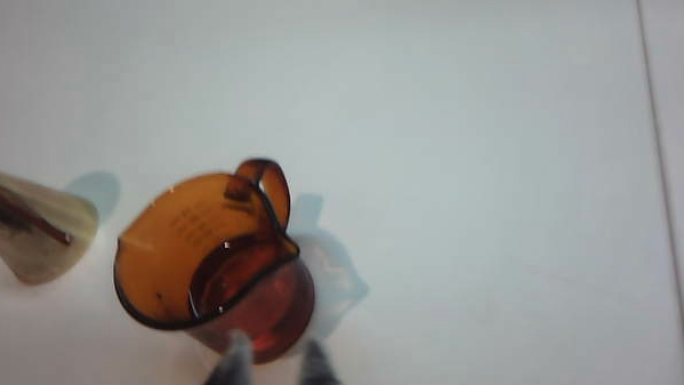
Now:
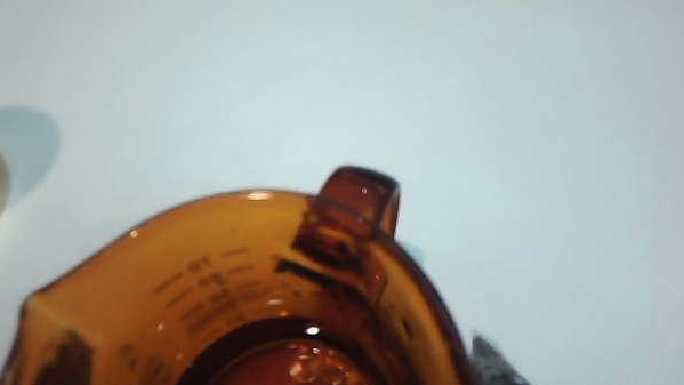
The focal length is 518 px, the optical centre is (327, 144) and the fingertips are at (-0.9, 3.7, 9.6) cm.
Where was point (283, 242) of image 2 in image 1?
[220, 195]
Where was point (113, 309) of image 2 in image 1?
[155, 234]
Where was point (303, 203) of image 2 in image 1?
[226, 175]
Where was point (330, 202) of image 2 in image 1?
[237, 175]
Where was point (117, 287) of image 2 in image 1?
[154, 225]
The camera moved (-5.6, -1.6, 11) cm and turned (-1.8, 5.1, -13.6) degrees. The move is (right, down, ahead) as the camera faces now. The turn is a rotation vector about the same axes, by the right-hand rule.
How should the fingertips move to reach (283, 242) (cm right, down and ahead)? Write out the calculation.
In image 1: (220, 195)
Lens distortion: small
Without the rotation = (220, 195) rotated by (1.8, -5.1, 13.6) degrees = (164, 147)
Parallax in x = 164 − 283 = -119 px
Pixels from centre = 164 − 327 = -163 px
Depth = (focal length × move right − pixels from centre × move ahead) ÷ parallax = (518 × (-5.6) − (-163) × 11) ÷ (-119) = (-2900.8 − (-1793)) ÷ (-119) = -1107.8 ÷ (-119) = 9.3 cm
Right of the camera = (x − centre x) × depth ÷ focal length = (283 − 327) × 9.3 ÷ 518 = -0.8 cm
Down from the camera = (y − centre y) × depth ÷ focal length = (242 − 144) × 9.3 ÷ 518 = 1.8 cm
From the fingertips = (right, down, depth) − fingertips = (-0.8, 1.8, 9.3) − (-0.9, 3.7, 9.6) = (0.1, -1.9, -0.3) cm
If I closed now, would that point be between the fingertips? maybe
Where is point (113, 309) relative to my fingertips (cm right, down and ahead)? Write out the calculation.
In image 1: (155, 234)
Lens distortion: small
Without the rotation = (155, 234) rotated by (1.8, -5.1, 13.6) degrees = (88, 171)
Parallax in y = 171 − 309 = -138 px
Pixels from centre = 171 − 144 = 27 px
Depth = (focal length × move down − pixels from centre × move ahead) ÷ parallax = (518 × (-1.6) − 27 × 11) ÷ (-138) = (-828.8 − 297) ÷ (-138) = -1125.8 ÷ (-138) = 8.2 cm
Right of the camera = (x − centre x) × depth ÷ focal length = (113 − 327) × 8.2 ÷ 518 = -3.4 cm
Down from the camera = (y − centre y) × depth ÷ focal length = (309 − 144) × 8.2 ÷ 518 = 2.6 cm
From the fingertips = (right, down, depth) − fingertips = (-3.4, 2.6, 8.2) − (-0.9, 3.7, 9.6) = (-2.5, -1.1, -1.4) cm
If I closed now, would that point be between the fingertips? maybe
